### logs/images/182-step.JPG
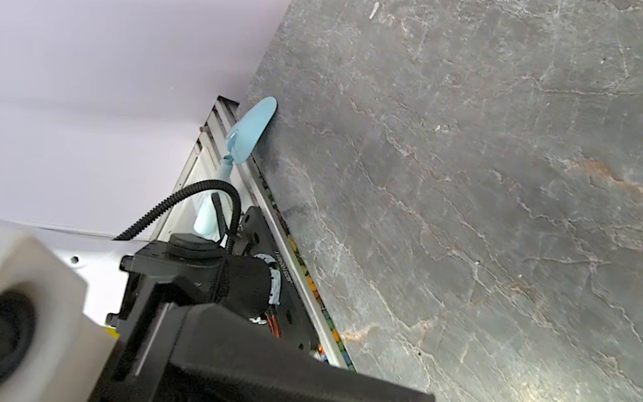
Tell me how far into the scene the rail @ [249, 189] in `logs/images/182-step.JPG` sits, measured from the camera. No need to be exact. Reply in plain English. The camera sees the rail @ [249, 189] in `logs/images/182-step.JPG` at a depth of 565 mm.
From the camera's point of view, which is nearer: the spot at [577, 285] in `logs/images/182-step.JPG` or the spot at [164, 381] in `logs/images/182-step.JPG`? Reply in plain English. Between the spot at [577, 285] in `logs/images/182-step.JPG` and the spot at [164, 381] in `logs/images/182-step.JPG`, the one that comes first in depth is the spot at [164, 381] in `logs/images/182-step.JPG`.
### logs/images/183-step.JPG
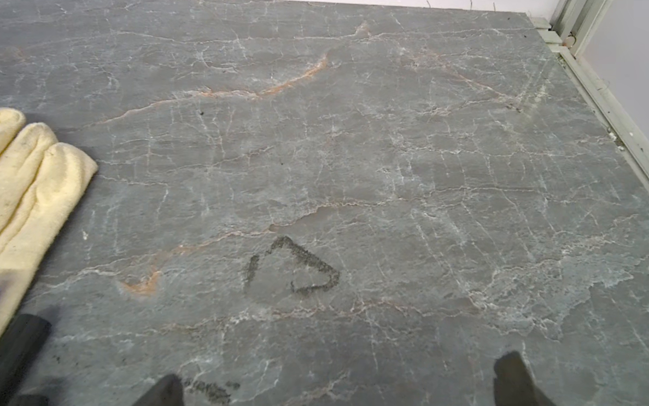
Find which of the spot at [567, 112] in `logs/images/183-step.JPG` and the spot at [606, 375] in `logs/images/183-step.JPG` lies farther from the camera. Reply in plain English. Comparing the spot at [606, 375] in `logs/images/183-step.JPG` and the spot at [567, 112] in `logs/images/183-step.JPG`, the more distant object is the spot at [567, 112] in `logs/images/183-step.JPG`.
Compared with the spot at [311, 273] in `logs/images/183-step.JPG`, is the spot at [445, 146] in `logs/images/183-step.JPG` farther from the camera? Yes
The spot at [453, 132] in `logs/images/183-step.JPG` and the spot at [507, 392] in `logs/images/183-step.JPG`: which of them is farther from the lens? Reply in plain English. Of the spot at [453, 132] in `logs/images/183-step.JPG` and the spot at [507, 392] in `logs/images/183-step.JPG`, the one sitting further away is the spot at [453, 132] in `logs/images/183-step.JPG`.
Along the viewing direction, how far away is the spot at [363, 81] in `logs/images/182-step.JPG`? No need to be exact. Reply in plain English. The z-distance from the camera to the spot at [363, 81] in `logs/images/182-step.JPG` is 432 mm.
